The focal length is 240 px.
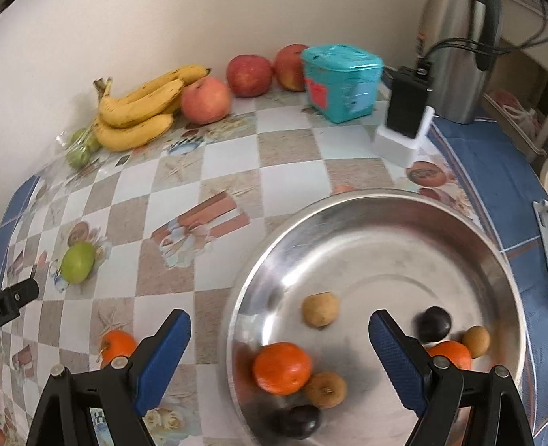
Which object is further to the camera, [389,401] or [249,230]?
[249,230]

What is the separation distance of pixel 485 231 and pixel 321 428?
0.236 metres

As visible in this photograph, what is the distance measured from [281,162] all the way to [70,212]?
33.0cm

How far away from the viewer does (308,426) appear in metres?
0.106

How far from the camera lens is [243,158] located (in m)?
0.262

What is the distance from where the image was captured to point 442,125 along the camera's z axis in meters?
0.265

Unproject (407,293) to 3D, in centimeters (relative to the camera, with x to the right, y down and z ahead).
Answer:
(10.5, 5.3, 16.3)

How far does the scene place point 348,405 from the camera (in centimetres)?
12.7

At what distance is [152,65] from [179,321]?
45.2cm

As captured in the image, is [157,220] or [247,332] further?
[157,220]

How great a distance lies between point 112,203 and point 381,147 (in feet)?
1.081

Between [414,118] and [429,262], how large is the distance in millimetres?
137

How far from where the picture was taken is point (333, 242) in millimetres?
187

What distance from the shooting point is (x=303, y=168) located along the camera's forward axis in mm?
242

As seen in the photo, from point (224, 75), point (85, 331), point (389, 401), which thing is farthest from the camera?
point (224, 75)

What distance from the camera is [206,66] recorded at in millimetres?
360

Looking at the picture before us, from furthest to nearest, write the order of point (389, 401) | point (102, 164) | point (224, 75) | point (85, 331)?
point (224, 75) → point (102, 164) → point (85, 331) → point (389, 401)

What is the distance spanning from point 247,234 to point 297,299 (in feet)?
0.236

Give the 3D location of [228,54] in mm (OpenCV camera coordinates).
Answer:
(-81, -300, 347)

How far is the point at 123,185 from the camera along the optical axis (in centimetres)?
27.8

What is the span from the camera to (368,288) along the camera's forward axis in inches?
6.74

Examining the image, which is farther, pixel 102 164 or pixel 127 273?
pixel 102 164

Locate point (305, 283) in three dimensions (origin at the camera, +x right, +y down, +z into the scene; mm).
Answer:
(24, 46, 179)
